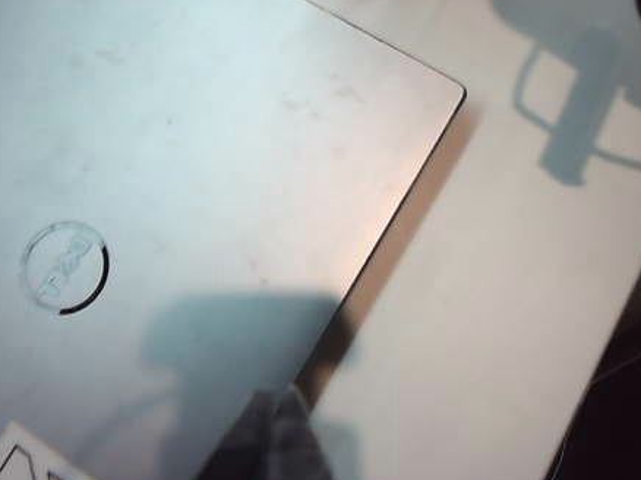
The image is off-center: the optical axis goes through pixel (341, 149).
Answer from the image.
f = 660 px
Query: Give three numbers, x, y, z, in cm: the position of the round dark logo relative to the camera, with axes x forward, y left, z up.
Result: (29.5, 12.3, -5.1)
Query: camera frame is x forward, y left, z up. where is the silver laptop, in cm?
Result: (29.9, 9.1, -1.5)
